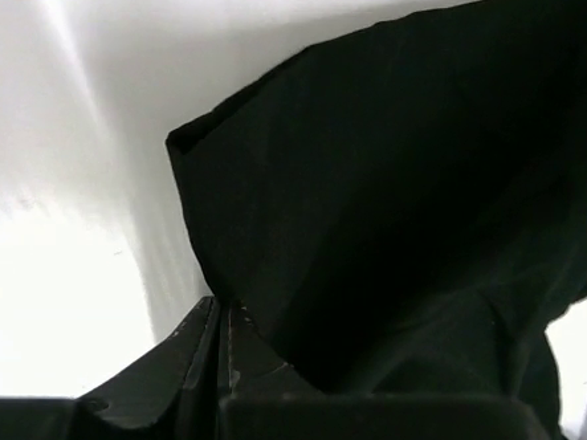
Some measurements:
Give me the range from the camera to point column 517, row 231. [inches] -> 8.0 in
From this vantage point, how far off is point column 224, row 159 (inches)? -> 6.7 in
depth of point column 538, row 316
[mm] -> 239 mm
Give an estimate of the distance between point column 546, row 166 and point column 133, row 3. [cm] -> 15.6 cm
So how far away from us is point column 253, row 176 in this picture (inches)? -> 6.9 in
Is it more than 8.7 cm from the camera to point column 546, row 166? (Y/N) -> Y
